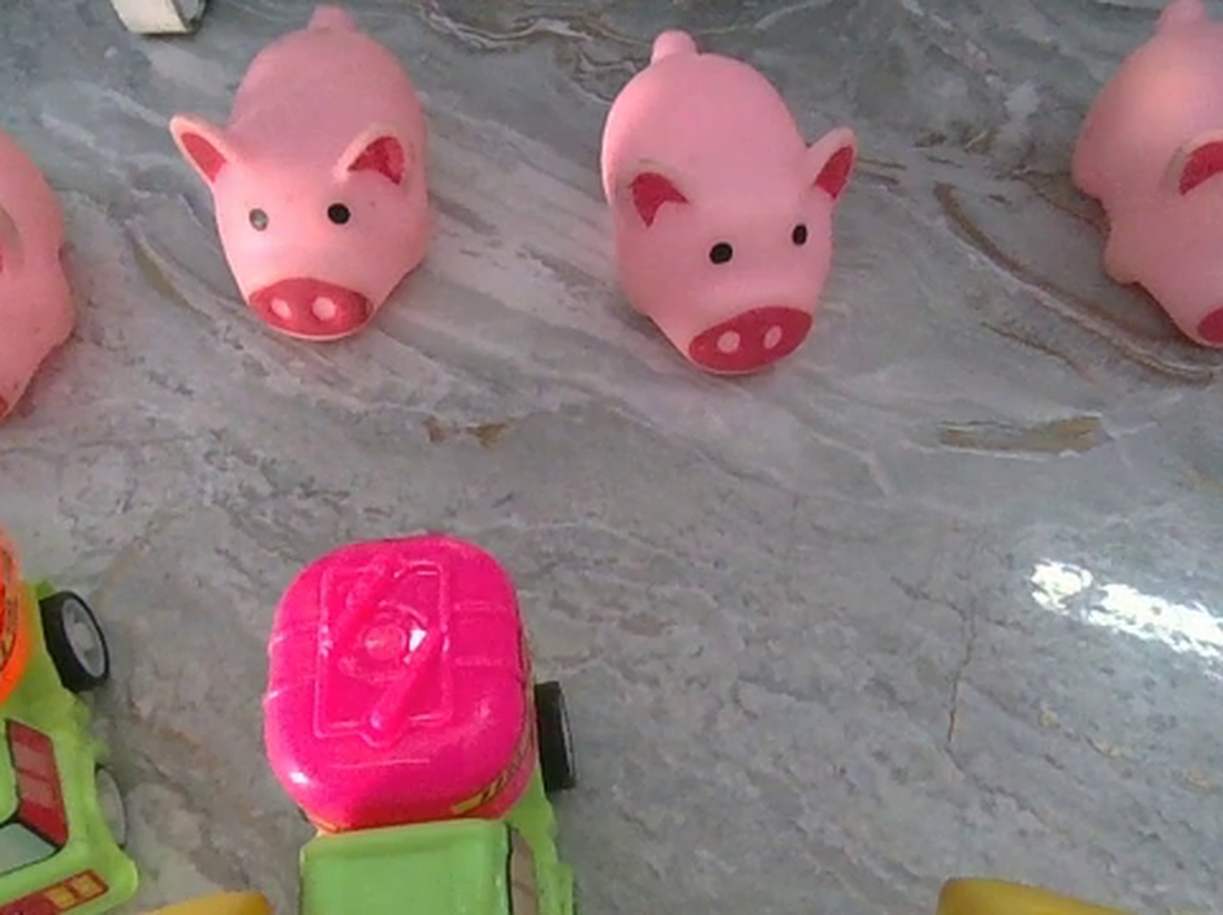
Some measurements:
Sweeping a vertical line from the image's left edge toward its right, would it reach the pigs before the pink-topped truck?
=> no
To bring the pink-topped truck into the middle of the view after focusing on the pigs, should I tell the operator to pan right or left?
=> left
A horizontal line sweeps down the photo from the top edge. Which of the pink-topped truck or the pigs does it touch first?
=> the pigs
